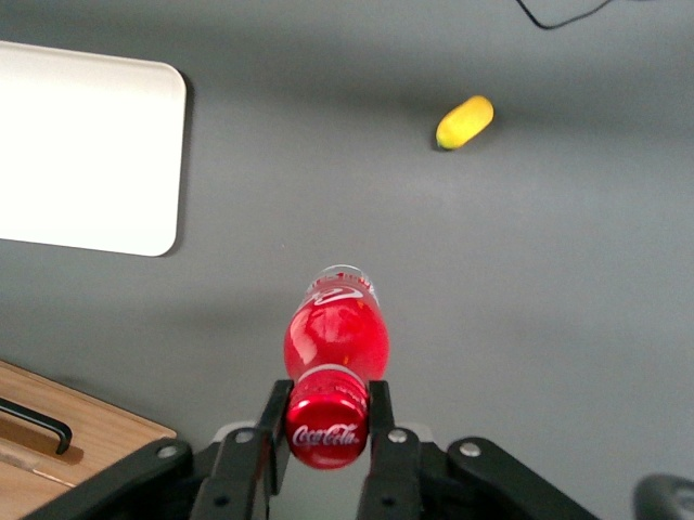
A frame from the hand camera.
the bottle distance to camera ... 0.169 metres.
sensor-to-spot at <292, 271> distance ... 0.617 metres.
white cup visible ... False.
